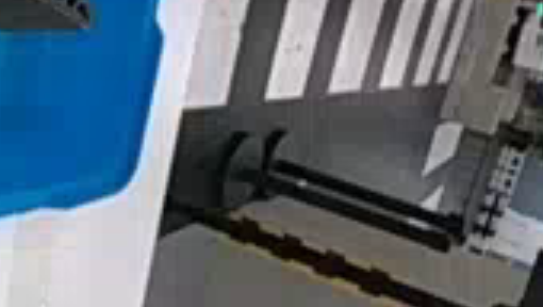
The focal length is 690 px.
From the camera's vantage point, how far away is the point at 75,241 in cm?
61.8

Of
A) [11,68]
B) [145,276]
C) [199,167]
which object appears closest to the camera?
[11,68]

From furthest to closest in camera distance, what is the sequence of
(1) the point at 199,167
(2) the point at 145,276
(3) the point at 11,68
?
(1) the point at 199,167
(2) the point at 145,276
(3) the point at 11,68

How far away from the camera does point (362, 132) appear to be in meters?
4.346

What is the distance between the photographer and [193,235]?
8.572 ft

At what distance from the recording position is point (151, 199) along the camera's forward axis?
0.721 metres

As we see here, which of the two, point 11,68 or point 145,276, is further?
point 145,276

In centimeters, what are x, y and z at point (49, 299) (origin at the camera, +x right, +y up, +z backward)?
(-19.2, -12.8, -61.3)

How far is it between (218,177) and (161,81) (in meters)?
2.019

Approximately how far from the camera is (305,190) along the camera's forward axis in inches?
105.99

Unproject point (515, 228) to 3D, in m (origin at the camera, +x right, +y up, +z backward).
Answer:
(4.591, -1.402, -12.536)

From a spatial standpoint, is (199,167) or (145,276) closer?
(145,276)

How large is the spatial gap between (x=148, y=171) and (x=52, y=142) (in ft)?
0.628

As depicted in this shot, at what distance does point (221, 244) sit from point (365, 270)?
1.124m

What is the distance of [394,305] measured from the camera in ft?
8.322

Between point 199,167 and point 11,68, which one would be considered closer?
point 11,68

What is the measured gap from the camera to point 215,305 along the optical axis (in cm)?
285.0

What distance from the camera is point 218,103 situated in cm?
248.3

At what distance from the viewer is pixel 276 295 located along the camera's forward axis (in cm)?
273.4

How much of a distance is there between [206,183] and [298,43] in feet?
2.504

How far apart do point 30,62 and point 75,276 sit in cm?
21.5

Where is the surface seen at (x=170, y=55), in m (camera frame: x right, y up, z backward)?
(-0.091, 0.089, -0.671)

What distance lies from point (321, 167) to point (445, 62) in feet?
8.942
